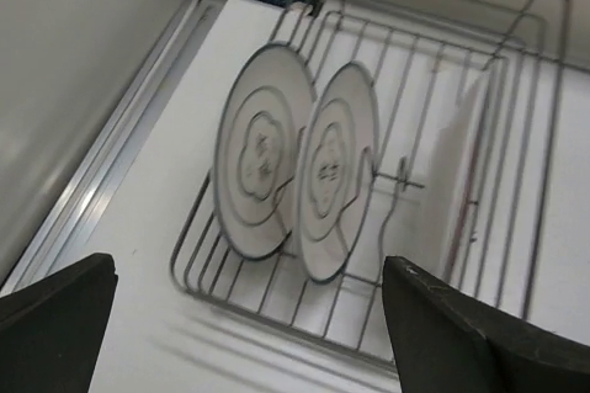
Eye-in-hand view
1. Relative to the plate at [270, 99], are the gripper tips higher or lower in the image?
lower
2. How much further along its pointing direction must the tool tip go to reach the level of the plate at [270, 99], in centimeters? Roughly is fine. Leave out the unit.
24
